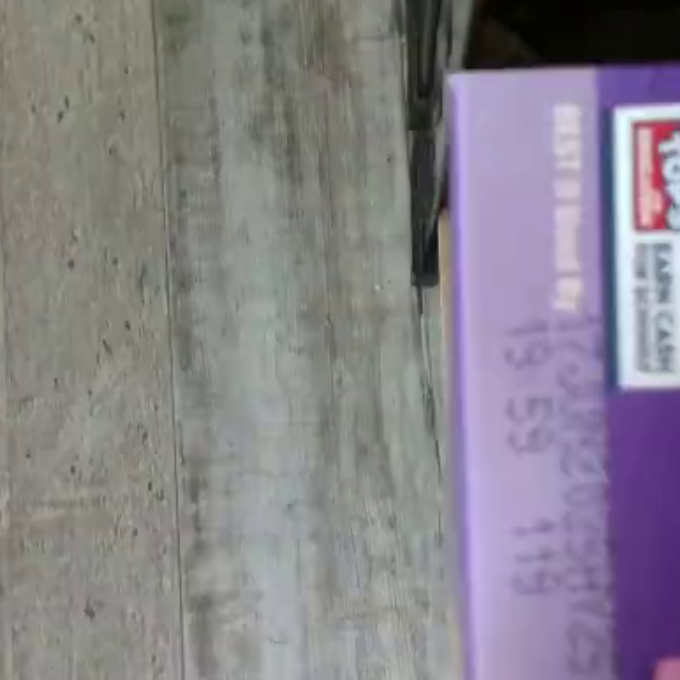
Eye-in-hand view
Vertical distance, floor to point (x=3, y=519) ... 0.0 centimetres.
